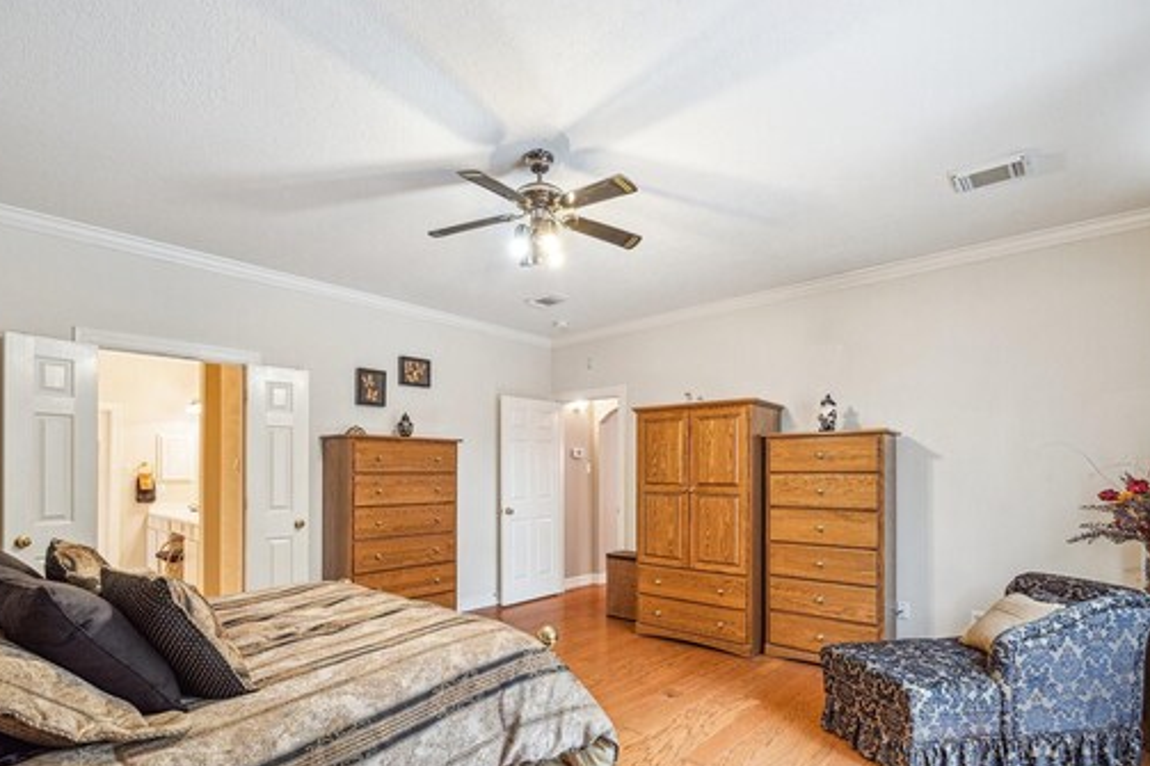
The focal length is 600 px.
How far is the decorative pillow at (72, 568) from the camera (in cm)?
190.6
